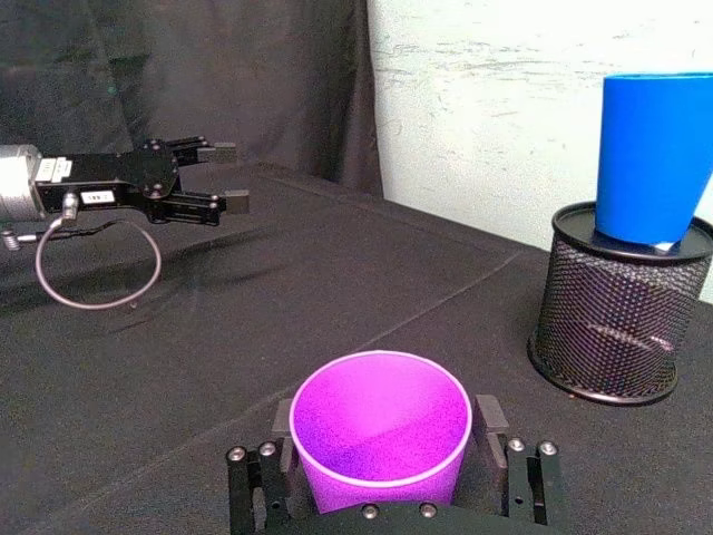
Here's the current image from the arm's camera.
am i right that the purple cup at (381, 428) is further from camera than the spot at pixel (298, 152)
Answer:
No
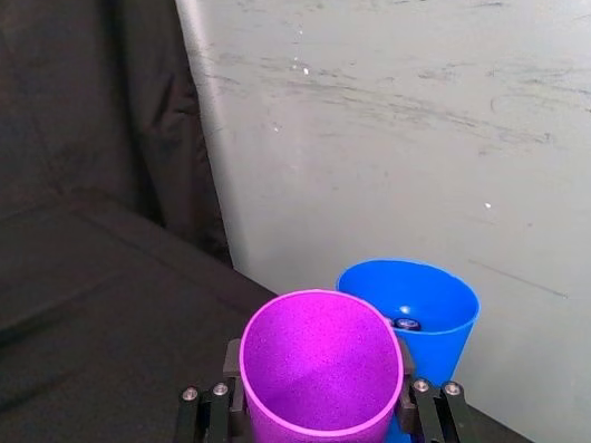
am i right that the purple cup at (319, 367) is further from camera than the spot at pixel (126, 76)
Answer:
No
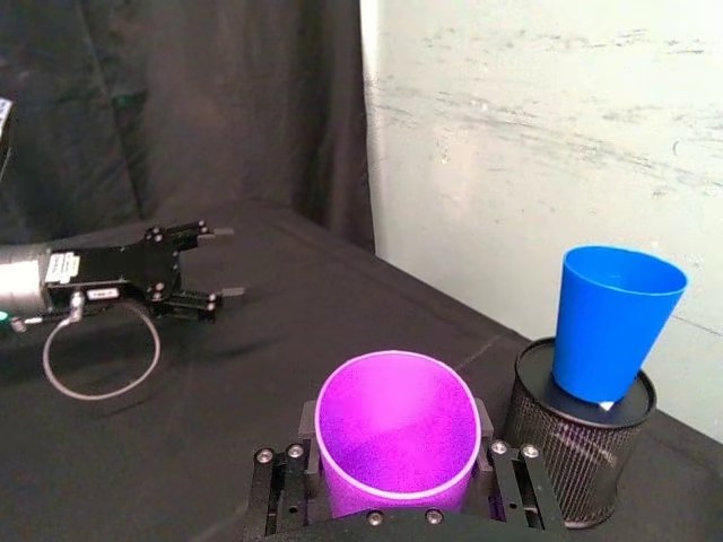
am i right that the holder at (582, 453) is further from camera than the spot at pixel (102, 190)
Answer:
No
